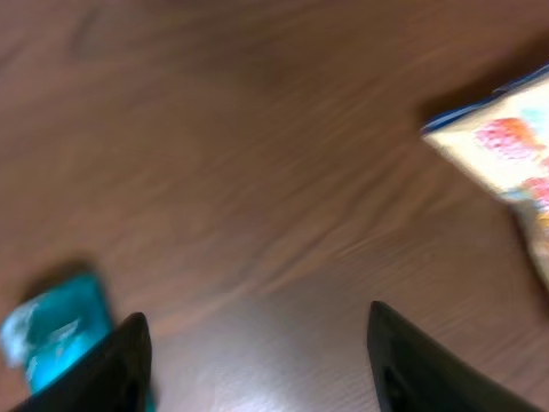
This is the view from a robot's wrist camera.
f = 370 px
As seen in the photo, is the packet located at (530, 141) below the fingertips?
No.
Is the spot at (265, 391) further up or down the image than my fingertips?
In the image, the spot at (265, 391) appears further down.
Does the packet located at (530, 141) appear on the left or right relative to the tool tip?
Right for the packet located at (530, 141).
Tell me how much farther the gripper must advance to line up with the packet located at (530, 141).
Still 21.3 cm.
